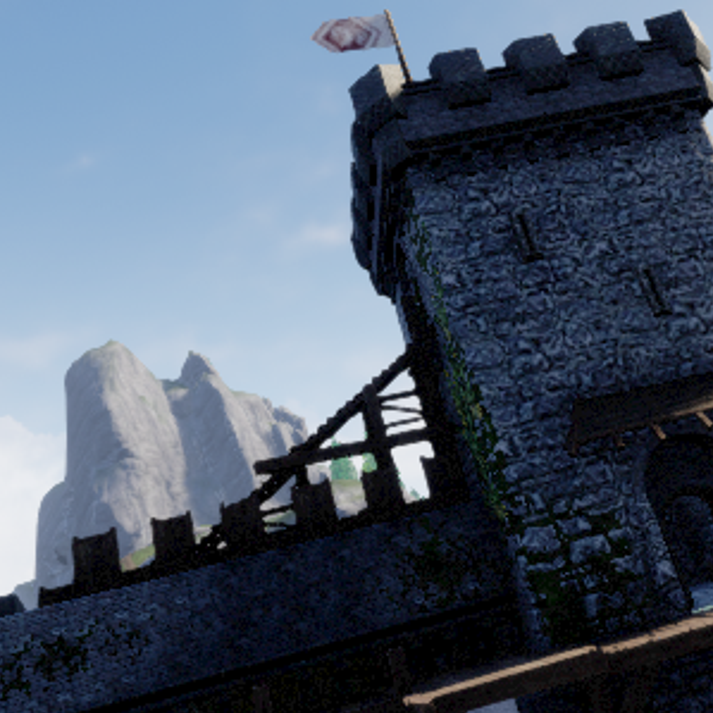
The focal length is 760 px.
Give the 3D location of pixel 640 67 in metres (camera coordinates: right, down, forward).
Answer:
(9.05, -9.21, 23.10)

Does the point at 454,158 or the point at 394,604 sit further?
the point at 454,158

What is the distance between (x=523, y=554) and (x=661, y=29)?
56.9 ft

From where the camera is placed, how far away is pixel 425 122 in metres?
22.8

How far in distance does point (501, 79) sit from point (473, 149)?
257 cm

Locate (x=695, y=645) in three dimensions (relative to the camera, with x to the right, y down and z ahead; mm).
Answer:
(7037, 5854, 15985)

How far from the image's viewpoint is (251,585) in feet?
67.7

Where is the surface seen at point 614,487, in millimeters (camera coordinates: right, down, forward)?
(6744, 3296, 19846)

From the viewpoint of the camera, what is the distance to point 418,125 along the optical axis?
74.7ft

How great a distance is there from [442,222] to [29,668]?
15.8 metres

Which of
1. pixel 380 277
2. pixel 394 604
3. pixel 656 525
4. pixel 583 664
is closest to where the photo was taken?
pixel 583 664

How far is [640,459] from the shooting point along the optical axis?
20.0 meters

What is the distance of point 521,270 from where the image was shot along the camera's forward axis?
21.8 m

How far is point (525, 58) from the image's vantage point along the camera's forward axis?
22.9 meters

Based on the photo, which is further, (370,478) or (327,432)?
(327,432)

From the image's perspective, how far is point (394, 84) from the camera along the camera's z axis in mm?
23017

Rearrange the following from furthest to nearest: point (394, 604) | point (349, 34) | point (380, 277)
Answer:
point (380, 277), point (349, 34), point (394, 604)

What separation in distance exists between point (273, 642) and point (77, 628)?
487 centimetres

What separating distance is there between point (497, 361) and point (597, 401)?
287 centimetres

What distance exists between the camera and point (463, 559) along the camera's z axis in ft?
69.8

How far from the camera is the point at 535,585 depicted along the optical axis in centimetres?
1922

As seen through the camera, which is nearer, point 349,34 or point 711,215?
point 711,215

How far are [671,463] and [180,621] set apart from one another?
1364cm
